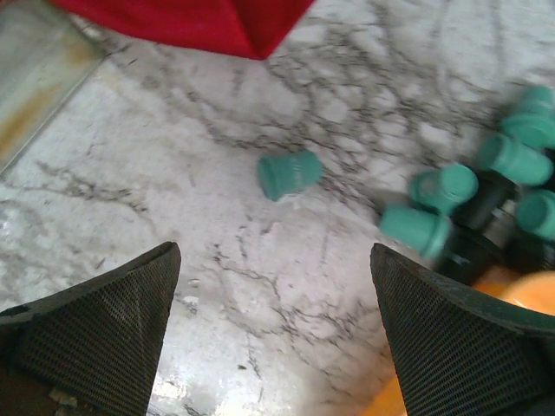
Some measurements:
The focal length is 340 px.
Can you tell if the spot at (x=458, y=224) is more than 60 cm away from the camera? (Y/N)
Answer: N.
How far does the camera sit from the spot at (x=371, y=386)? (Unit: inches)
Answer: It's about 9.8 in away.
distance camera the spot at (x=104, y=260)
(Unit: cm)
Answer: 26.1 cm, roughly.
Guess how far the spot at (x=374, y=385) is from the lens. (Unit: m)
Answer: Depth: 0.249 m.
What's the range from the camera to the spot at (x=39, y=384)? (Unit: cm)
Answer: It's 6.5 cm away.
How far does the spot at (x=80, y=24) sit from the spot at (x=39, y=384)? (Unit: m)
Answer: Close to 0.314 m.
